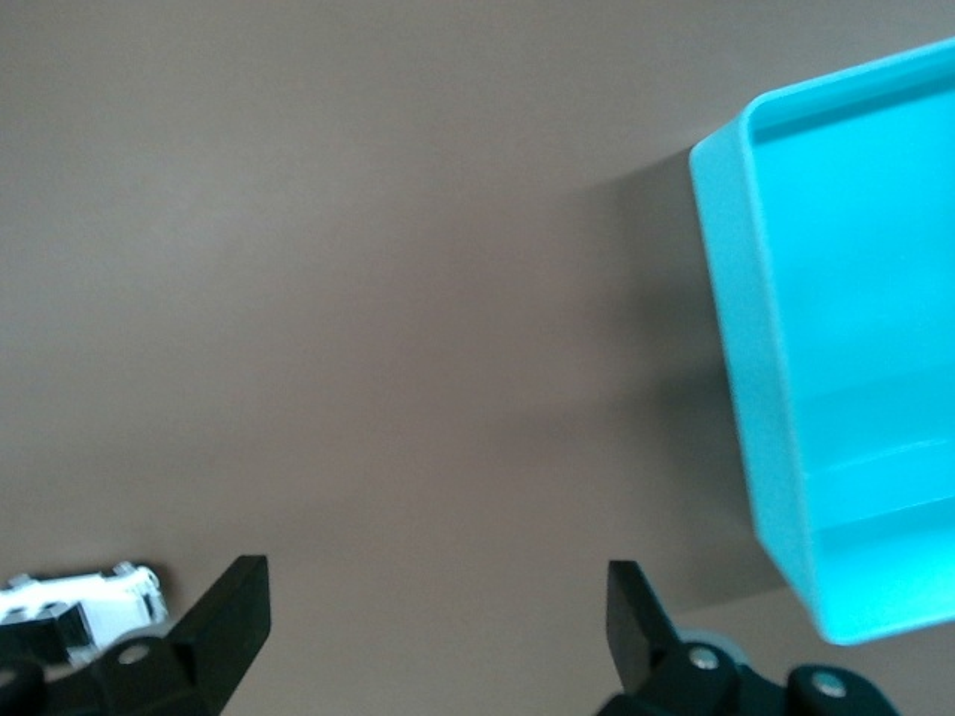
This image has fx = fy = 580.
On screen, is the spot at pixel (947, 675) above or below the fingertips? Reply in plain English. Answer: The spot at pixel (947, 675) appears below the fingertips in the shot.
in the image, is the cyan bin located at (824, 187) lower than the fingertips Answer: No.
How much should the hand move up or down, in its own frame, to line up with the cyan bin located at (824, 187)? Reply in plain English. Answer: About 150 millimetres up.
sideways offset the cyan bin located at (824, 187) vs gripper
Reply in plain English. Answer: 244 millimetres right, roughly.
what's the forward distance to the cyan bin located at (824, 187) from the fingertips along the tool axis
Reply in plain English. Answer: 237 millimetres from the fingertips.
